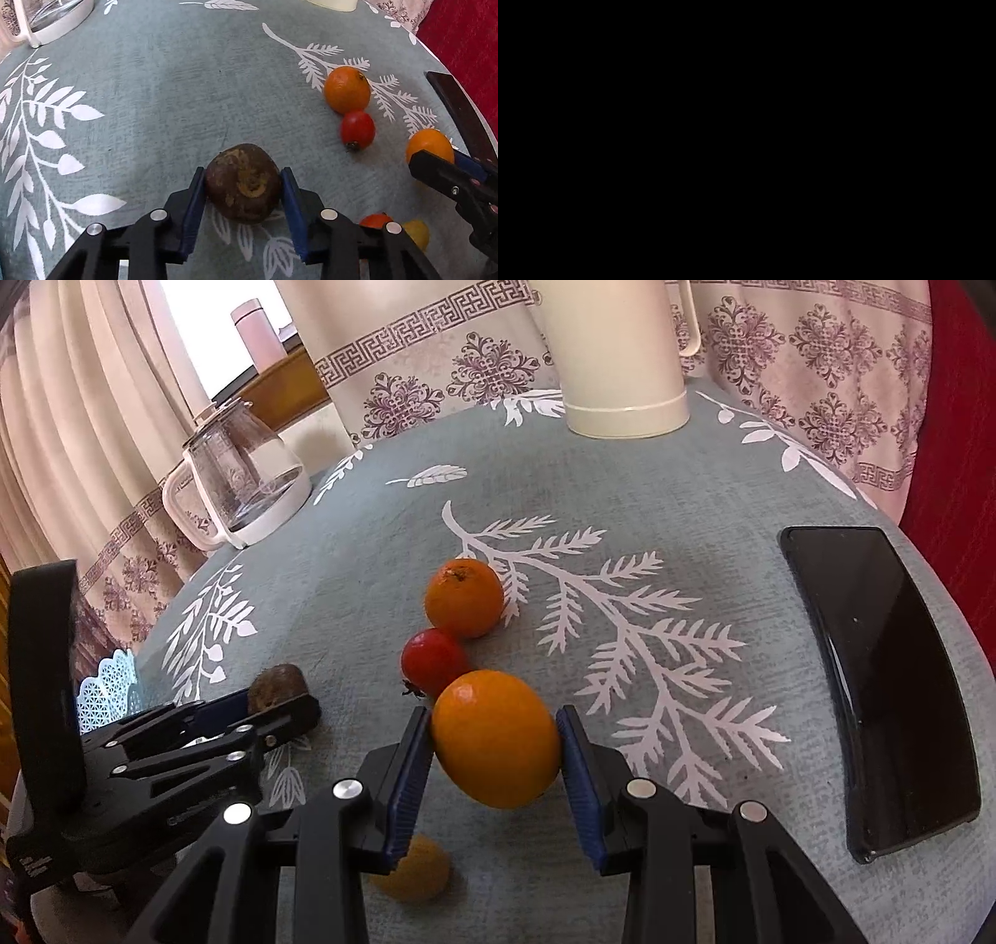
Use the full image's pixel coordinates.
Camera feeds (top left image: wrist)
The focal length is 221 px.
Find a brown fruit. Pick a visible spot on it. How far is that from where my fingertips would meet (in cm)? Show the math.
Where the fingertips would meet: at (241, 176), depth ~ 13.1 cm
Brown fruit: at (244, 182), depth ~ 10.3 cm
Ahead = object depth - fingertip depth = 10.3 - 13.1 = -2.8 cm
Right of the fingertips ~ 0.1 cm
Down from the fingertips ~ -0.4 cm
Straight-line distance = sqrt(ahead**2 + right**2 + down**2) = sqrt((-2.8)**2 + 0.1**2 + (-0.4)**2) = 2.8 cm
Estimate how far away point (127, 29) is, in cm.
23.7
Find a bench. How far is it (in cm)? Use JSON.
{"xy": [173, 85], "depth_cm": 17.9}
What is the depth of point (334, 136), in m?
0.15
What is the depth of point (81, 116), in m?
0.15
